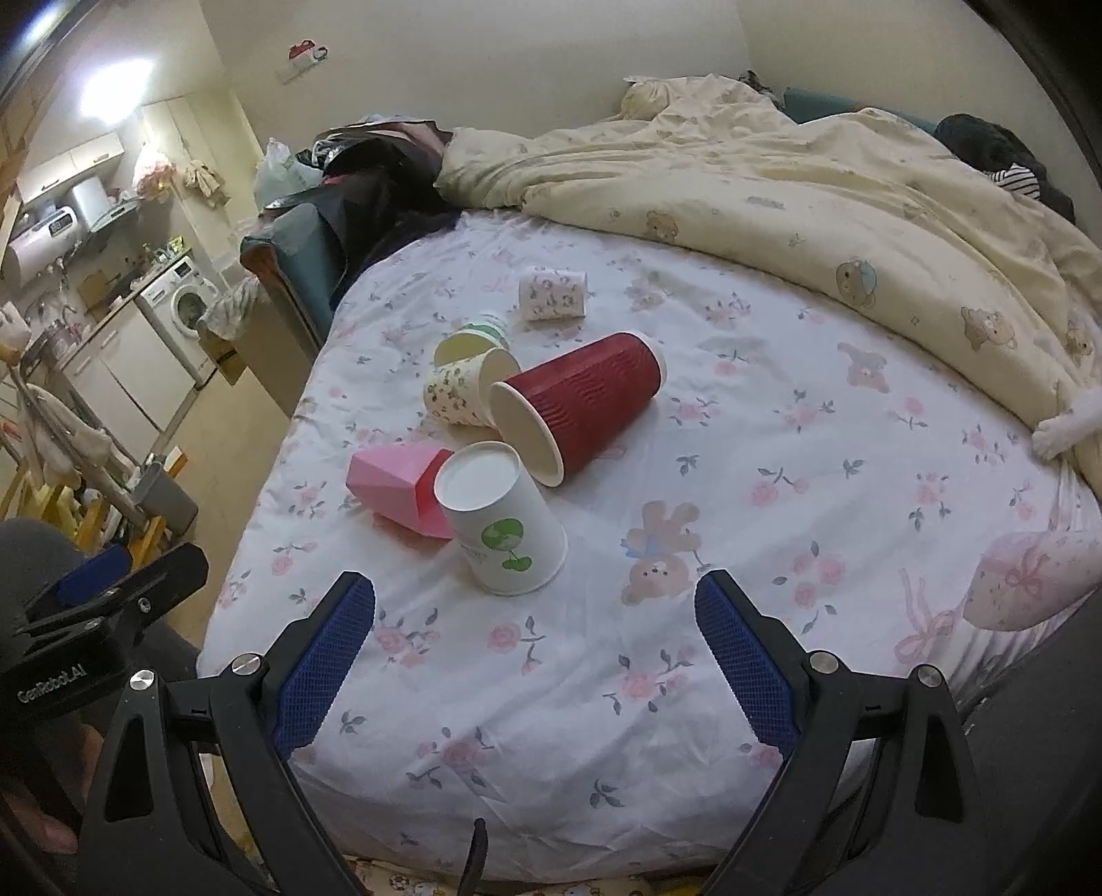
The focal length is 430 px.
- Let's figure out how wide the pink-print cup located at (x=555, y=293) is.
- About 77 mm.
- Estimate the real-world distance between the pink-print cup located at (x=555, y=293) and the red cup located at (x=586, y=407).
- Just about 214 mm.
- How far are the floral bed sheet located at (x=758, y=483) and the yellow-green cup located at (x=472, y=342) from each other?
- It comes to 269 mm.
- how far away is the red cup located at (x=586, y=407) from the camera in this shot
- Somewhere near 289 mm.
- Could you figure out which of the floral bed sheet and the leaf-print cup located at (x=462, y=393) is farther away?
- The leaf-print cup is more distant.
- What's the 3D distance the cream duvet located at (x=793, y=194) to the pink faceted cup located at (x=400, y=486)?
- It's about 626 mm.
